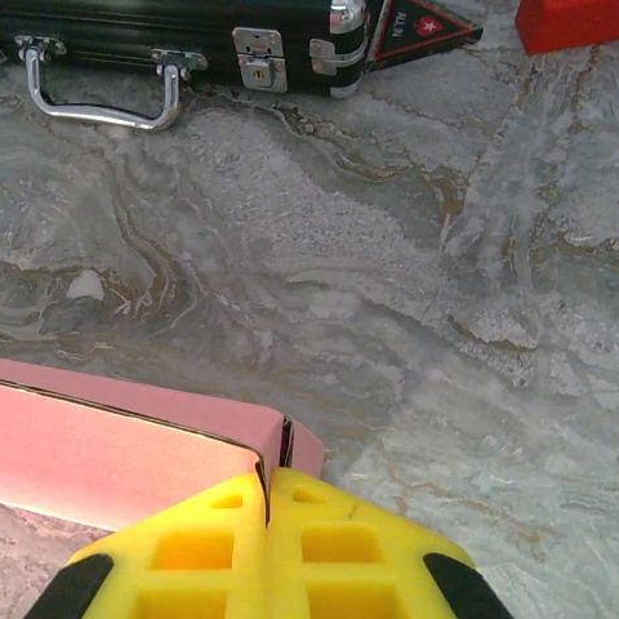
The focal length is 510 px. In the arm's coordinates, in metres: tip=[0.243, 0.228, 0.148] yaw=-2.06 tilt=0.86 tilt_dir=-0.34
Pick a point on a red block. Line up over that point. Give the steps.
Red block: at (551, 25)
Spot straight below the gripper: (322, 515)
Error right in the image ≈ 0.142 m
Error up in the image ≈ 0.244 m
Image right, in the arm's axes = (cos(yaw), sin(yaw)) = (cos(-2.06), sin(-2.06)) = (-0.470, -0.883)
Image up, in the arm's axes = (-sin(yaw), cos(yaw)) = (0.883, -0.470)
Move = error right × image right + error up × image up = 0.142 × (-0.470, -0.883) + 0.244 × (0.883, -0.470) = (0.149, -0.240) m
New position = tip + move = (0.243, 0.228) + (0.149, -0.240) = (0.392, -0.012) m
Length of the move = √(0.149² + (-0.240)²) = 0.282 m
Lined up already (within 0.02 m)? 0.282 ≥ 0.02, so no
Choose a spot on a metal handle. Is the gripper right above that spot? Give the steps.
Metal handle: at (35, 50)
Spot straight below the gripper: (322, 515)
Error right in the image ≈ -0.155 m
Error up in the image ≈ 0.265 m
Image right, in the arm's axes = (cos(yaw), sin(yaw)) = (cos(-2.06), sin(-2.06)) = (-0.470, -0.883)
Image up, in the arm's axes = (-sin(yaw), cos(yaw)) = (0.883, -0.470)
Move = error right × image right + error up × image up = -0.155 × (-0.470, -0.883) + 0.265 × (0.883, -0.470) = (0.307, 0.012) m
New position = tip + move = (0.243, 0.228) + (0.307, 0.012) = (0.550, 0.240) m
Length of the move = √(0.307² + 0.012²) = 0.307 m
Lined up (within 0.02 m)? 0.307 ≥ 0.02, so no
